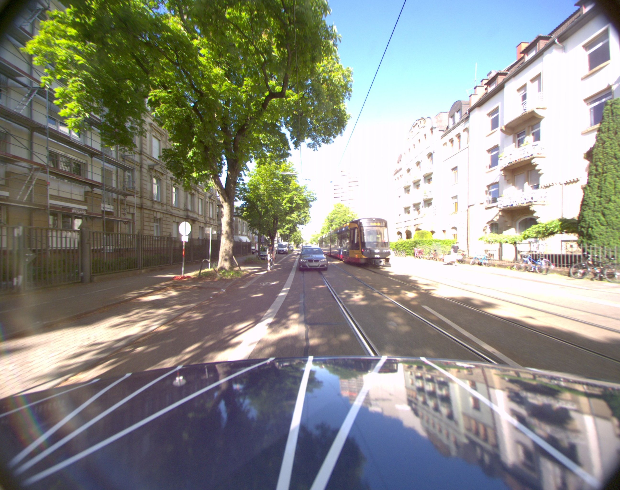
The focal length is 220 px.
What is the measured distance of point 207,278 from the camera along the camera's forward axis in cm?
968

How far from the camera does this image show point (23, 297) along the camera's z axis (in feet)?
20.8

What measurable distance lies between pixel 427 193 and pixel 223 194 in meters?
28.3

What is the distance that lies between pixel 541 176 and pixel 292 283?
2023cm

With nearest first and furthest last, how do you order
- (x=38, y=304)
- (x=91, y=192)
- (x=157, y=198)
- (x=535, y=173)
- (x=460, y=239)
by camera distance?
(x=38, y=304) → (x=91, y=192) → (x=535, y=173) → (x=157, y=198) → (x=460, y=239)

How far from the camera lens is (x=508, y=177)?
18363mm

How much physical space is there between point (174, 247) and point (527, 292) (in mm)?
17298

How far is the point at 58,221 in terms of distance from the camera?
493 inches

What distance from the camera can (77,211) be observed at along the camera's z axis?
13524mm

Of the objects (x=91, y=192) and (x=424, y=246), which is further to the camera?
(x=424, y=246)

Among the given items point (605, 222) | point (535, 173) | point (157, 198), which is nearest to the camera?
point (605, 222)

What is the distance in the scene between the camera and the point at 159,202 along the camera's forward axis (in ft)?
68.1

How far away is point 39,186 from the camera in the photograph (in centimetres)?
1147

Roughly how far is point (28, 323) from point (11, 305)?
97.3 inches

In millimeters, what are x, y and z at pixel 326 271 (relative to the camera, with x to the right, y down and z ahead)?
(907, 1433, 13211)

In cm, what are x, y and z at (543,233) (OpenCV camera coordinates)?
(1262, -76, 1184)

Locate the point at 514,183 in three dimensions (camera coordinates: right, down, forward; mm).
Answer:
(17065, -5379, 18272)

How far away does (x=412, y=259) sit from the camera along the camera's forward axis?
73.5 feet

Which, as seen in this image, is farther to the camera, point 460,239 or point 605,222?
point 460,239

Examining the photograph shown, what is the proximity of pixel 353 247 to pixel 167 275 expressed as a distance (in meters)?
11.1

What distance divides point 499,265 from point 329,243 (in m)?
17.7

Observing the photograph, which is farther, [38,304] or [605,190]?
[605,190]

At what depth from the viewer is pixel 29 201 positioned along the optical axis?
1105 centimetres
